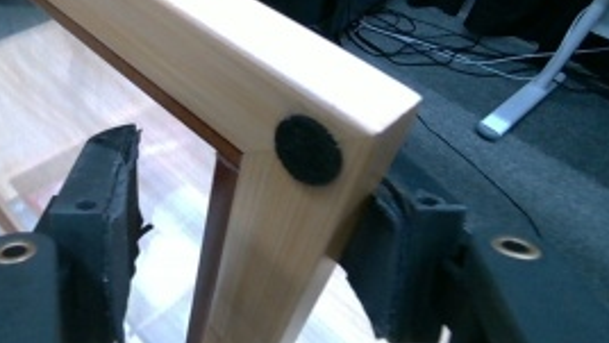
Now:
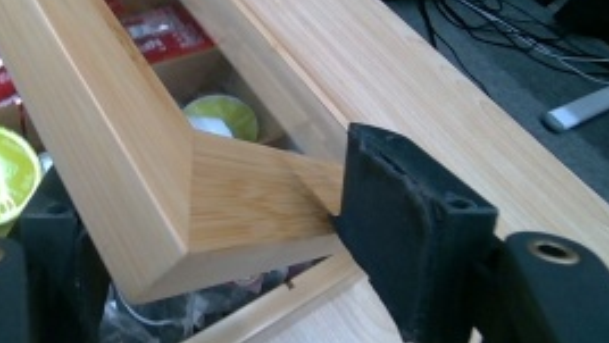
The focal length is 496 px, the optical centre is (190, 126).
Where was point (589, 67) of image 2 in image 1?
[509, 65]
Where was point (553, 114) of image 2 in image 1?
[485, 123]
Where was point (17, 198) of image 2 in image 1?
out of view
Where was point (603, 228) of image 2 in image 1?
out of view
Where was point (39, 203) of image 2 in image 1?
on the gripper
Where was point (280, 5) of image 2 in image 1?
hidden
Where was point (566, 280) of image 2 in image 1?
on the gripper
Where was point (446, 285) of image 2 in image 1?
on the gripper
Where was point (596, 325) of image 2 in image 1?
on the gripper
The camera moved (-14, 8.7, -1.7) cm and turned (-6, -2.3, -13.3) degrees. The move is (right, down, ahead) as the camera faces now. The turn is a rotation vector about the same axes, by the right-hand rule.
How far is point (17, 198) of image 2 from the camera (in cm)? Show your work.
Match in image 1: out of view, so can't triangulate
Depth ≈ 22.5 cm
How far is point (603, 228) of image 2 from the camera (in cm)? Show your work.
Match in image 1: out of view, so can't triangulate
Depth ≈ 37.7 cm
